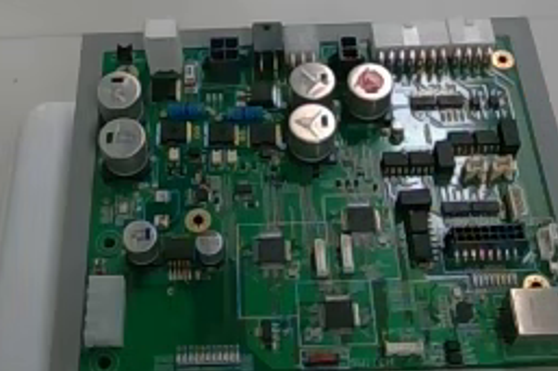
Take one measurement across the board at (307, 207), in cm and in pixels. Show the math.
Actual size ≈ 17.0 cm
Opposite edges: (92, 209), (551, 205)
Apparent size = √((551 − 92)² + (209 − 205)²) = 459 px
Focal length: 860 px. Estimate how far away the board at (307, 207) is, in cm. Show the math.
Distance from the camera = focal length × actual size ÷ apparent size = 860 × 17.0 ÷ 459 = 31.9 cm
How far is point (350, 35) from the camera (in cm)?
35.5
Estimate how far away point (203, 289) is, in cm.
30.4
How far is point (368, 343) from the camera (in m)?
0.29
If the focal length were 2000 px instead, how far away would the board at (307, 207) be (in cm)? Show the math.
Distance from the camera = focal length × actual size ÷ apparent size = 2000 × 17.0 ÷ 459 = 74.1 cm
